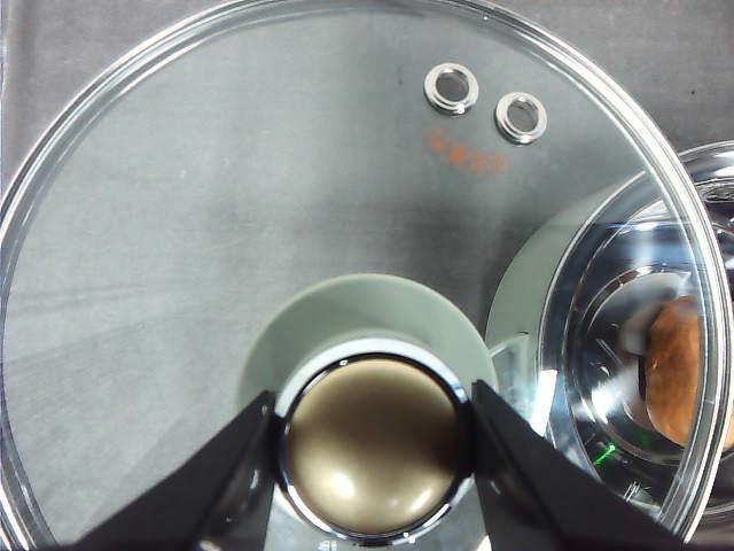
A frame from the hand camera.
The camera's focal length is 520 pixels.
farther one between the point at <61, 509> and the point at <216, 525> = the point at <61, 509>
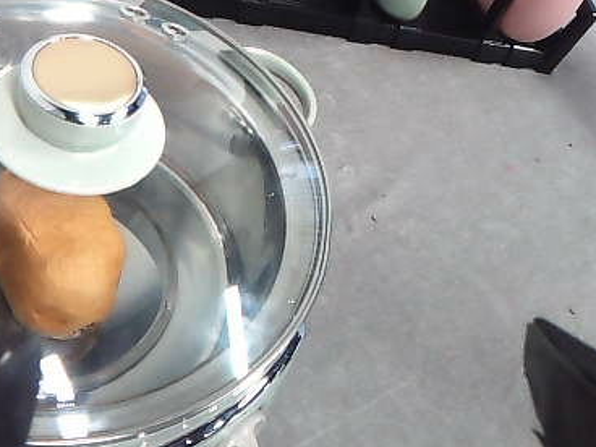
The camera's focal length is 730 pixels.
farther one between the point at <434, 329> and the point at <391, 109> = the point at <391, 109>
